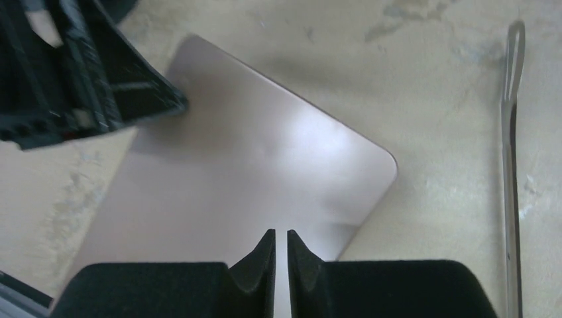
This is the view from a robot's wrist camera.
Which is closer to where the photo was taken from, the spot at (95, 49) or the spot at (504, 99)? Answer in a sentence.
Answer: The nearer one is the spot at (95, 49).
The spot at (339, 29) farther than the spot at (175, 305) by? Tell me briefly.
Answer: 24.0 cm.
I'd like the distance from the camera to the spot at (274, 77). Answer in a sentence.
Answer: It's about 29.1 cm away.
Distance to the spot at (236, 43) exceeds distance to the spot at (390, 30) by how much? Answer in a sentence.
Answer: Depth difference is 5.4 cm.
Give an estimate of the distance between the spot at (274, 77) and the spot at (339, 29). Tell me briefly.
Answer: Estimated: 7.7 cm.
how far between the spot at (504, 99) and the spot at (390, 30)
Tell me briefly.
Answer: Estimated: 10.9 cm.
